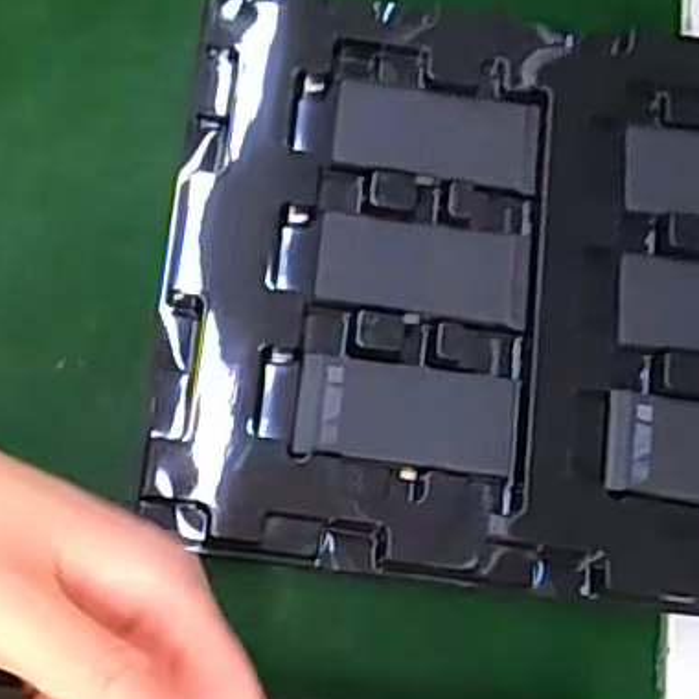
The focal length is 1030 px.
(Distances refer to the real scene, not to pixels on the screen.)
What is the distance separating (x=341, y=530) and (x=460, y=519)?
4.2 centimetres

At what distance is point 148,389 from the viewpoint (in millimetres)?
361

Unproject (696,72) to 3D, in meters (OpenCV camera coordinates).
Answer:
(0.130, -0.102, 0.428)

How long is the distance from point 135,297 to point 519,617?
180 mm

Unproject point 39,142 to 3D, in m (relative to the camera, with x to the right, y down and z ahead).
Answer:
(-0.121, -0.080, 0.409)

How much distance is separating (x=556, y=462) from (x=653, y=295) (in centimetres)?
7.6

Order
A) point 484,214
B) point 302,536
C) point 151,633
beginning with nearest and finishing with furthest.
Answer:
point 151,633 < point 302,536 < point 484,214

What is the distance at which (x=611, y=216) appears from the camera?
1.339ft

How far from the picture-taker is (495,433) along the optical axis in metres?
0.371

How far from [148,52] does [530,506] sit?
228 millimetres

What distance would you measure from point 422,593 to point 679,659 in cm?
9.3

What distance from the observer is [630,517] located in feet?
1.196

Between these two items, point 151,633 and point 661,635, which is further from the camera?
point 661,635

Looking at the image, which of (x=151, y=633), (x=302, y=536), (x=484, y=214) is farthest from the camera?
(x=484, y=214)

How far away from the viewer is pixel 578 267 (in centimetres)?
40.0

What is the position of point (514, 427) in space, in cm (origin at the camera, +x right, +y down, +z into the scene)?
(5.8, 2.9, 37.3)

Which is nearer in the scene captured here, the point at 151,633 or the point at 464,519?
the point at 151,633

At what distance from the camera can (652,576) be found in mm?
357

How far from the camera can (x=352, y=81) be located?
1.365ft

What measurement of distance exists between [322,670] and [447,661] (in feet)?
0.147

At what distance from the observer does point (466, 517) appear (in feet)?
1.167

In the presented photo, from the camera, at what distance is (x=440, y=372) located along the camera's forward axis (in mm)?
377
